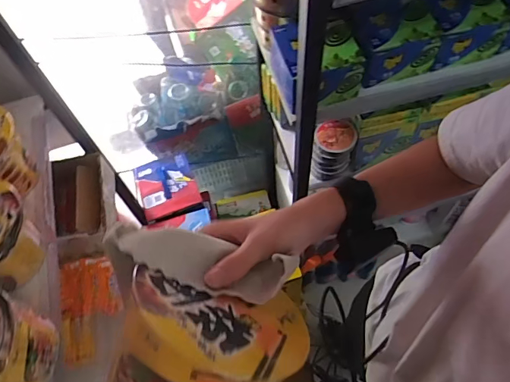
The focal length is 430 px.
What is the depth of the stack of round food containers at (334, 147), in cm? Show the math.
Edge pixels: (333, 120), (333, 179)
Physical span ≈ 13.4 cm
Span in pixels = 179 - 120 = 59 px
Distance = focal length × physical span / span in pixels = 430 × 13.4 / 59 = 97.7 cm
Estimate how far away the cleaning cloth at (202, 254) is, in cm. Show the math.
Edge pixels: (106, 253), (298, 266)
Physical span ≈ 15.8 cm
Span in pixels = √((298 - 106)² + (266 - 253)²) = 192 px
Distance = focal length × physical span / span in pixels = 430 × 15.8 / 192 = 35.4 cm
